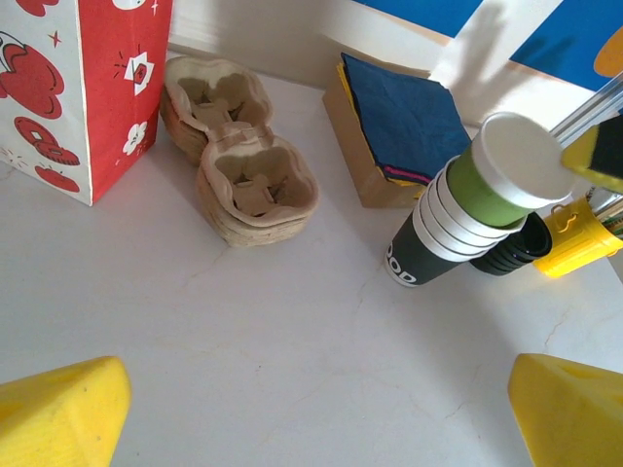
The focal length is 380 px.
| pre-approach gripper alignment for the red-and-white gift bag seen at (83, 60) | 15 centimeters to the left, then 7 centimeters up. |
| the red-and-white gift bag forward distance from tips along the approach axis | 19 centimeters. |
